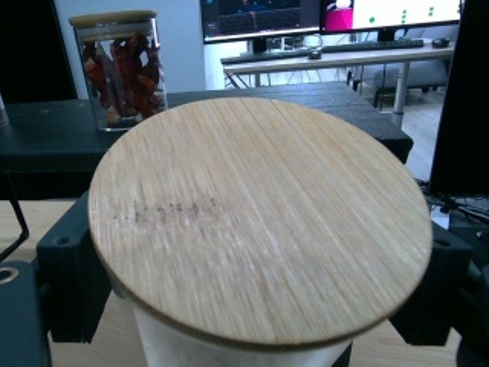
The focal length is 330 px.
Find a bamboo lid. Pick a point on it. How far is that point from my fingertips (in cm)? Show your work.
Where the fingertips would meet: at (230, 203), depth: about 11.2 cm
Bamboo lid: at (259, 219), depth: about 7.0 cm
Forward = object depth - fingertip depth = 7.0 - 11.2 = -4.2 cm
Right of the fingertips: about 0.3 cm
Down from the fingertips: about 0.1 cm
Straight-line distance = sqrt(forward^2 + right^2 + down^2) = sqrt((-4.2)^2 + 0.3^2 + 0.1^2) = 4.2 cm
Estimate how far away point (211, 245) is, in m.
0.065
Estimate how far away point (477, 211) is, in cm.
134.7
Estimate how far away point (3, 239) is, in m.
0.454
